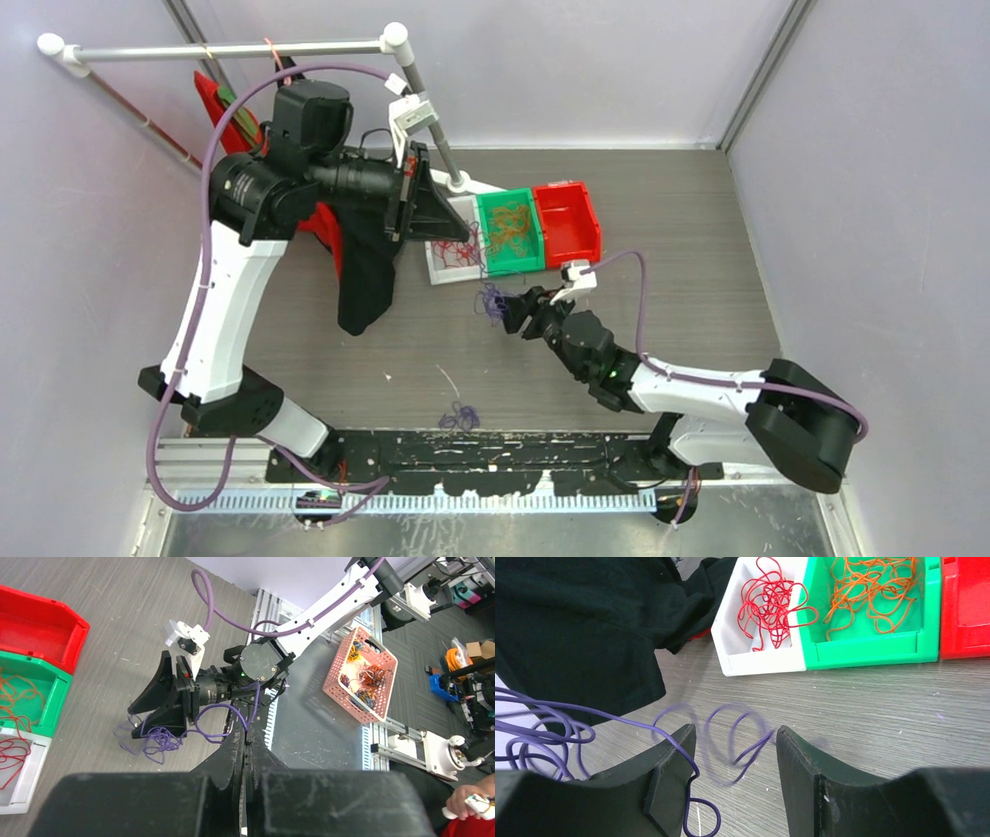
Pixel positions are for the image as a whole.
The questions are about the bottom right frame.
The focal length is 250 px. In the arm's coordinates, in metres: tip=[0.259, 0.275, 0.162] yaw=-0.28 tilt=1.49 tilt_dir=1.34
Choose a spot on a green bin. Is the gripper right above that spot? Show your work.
Green bin: at (863, 650)
Going straight down, the gripper lands at: (815, 788)
Error right in the picture ≈ 0.084 m
Error up in the picture ≈ 0.110 m
Picture right, in the arm's axes = (cos(yaw), sin(yaw)) = (cos(-0.28), sin(-0.28)) = (0.961, -0.276)
Picture up, in the arm's axes = (-sin(yaw), cos(yaw)) = (0.276, 0.961)
Move = error right * picture right + error up * picture up = 0.084 * (0.961, -0.276) + 0.110 * (0.276, 0.961) = (0.111, 0.083) m
New position = tip + move = (0.259, 0.275) + (0.111, 0.083) = (0.370, 0.358) m
Distance to move = sqrt(0.111^2 + 0.083^2) = 0.139 m
Lined up (within 0.02 m)? 0.139 >= 0.02, so no
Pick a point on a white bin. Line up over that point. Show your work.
White bin: at (760, 662)
Going straight down, the gripper lands at: (815, 788)
Error right in the picture ≈ -0.029 m
Error up in the picture ≈ 0.150 m
Picture right, in the arm's axes = (cos(yaw), sin(yaw)) = (cos(-0.28), sin(-0.28)) = (0.961, -0.276)
Picture up, in the arm's axes = (-sin(yaw), cos(yaw)) = (0.276, 0.961)
Move = error right * picture right + error up * picture up = -0.029 * (0.961, -0.276) + 0.150 * (0.276, 0.961) = (0.014, 0.152) m
New position = tip + move = (0.259, 0.275) + (0.014, 0.152) = (0.273, 0.427) m
Distance to move = sqrt(0.014^2 + 0.152^2) = 0.153 m
Lined up to begin with (within 0.02 m)? 0.153 >= 0.02, so no
